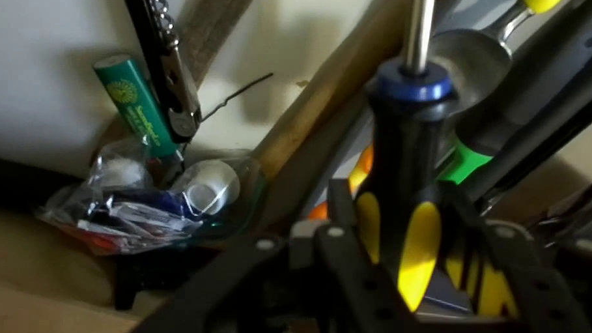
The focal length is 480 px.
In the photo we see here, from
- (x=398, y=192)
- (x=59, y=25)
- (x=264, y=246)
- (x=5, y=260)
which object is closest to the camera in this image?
(x=264, y=246)

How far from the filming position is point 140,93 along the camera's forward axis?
288mm

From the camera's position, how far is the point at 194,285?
104 millimetres

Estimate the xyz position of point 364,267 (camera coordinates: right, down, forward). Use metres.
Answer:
(0.015, 0.022, 0.103)

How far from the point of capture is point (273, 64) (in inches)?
11.24

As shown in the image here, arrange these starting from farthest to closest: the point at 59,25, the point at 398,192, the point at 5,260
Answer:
the point at 5,260 → the point at 59,25 → the point at 398,192

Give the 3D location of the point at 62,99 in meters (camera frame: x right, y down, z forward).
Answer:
(-0.152, -0.044, 0.312)

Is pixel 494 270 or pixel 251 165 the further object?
pixel 251 165

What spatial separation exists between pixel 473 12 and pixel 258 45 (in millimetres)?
118

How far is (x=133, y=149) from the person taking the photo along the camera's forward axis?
312 millimetres

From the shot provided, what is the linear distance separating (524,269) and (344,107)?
195 mm

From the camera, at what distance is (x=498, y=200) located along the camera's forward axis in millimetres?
322

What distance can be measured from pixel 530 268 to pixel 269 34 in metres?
0.206

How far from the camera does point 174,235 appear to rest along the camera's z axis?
1.047 ft

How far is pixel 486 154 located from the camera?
11.04 inches

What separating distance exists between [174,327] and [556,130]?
26.0cm

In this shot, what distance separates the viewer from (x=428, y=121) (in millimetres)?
133

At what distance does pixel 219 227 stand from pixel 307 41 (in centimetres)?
14.3

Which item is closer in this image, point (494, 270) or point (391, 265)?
point (494, 270)

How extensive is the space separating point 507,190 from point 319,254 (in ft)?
0.775

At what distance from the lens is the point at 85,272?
0.365 meters

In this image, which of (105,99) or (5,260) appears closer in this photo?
(105,99)

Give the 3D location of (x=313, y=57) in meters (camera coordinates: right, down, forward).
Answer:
(0.010, -0.065, 0.282)
